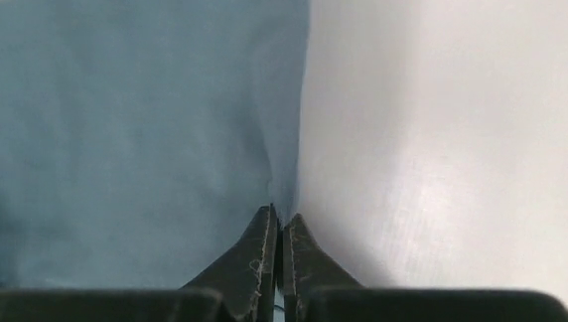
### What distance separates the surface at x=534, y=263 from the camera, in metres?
0.217 metres.

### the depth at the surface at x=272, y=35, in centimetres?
20.1 centimetres.

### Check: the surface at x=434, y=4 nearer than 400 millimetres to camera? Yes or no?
Yes.

